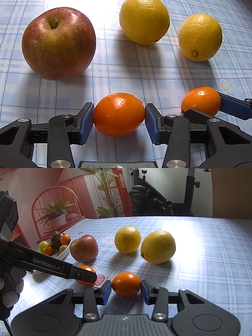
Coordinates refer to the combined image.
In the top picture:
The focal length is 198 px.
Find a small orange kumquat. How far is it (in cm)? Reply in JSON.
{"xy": [119, 114], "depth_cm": 13.1}
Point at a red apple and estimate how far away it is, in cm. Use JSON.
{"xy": [58, 43], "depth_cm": 13.6}
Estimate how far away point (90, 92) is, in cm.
17.9
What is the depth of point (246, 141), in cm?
6.7
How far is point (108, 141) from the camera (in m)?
0.157
